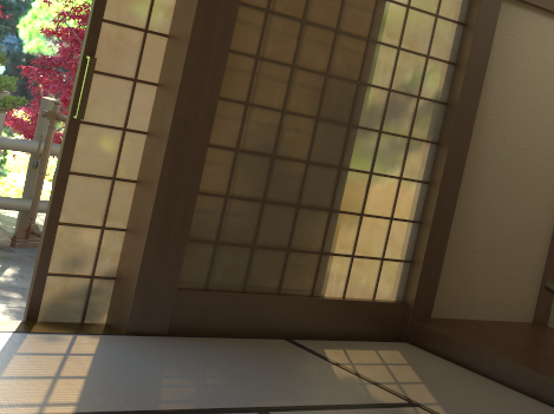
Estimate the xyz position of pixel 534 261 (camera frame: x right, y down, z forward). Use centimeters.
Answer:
(178, 37, 733)

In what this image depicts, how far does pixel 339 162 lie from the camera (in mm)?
5980

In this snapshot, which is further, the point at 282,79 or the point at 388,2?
the point at 388,2

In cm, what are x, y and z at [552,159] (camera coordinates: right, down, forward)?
(188, -33, 722)

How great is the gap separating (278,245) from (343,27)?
49.7 inches

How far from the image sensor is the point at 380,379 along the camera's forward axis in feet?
17.9

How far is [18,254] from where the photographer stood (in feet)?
23.0

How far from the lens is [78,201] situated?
16.7ft

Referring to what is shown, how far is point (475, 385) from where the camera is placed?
19.0 ft

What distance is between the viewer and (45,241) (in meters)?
5.01

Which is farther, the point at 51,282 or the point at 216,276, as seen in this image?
the point at 216,276

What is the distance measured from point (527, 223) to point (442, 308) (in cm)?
92

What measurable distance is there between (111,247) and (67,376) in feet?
3.53

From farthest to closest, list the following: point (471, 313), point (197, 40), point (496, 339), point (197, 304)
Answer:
point (471, 313), point (496, 339), point (197, 304), point (197, 40)

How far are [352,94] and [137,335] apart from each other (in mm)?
1836

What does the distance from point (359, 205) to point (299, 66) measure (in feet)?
3.24

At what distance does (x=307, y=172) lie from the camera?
5.84 m

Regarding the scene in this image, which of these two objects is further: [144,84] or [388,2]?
[388,2]

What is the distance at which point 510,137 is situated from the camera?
688 cm

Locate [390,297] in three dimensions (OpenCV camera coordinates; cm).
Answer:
(69, 55, 650)

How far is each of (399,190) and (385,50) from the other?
0.88 m

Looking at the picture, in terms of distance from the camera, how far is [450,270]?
6.78m

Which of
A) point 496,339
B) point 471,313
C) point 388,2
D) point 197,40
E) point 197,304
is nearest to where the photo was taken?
point 197,40
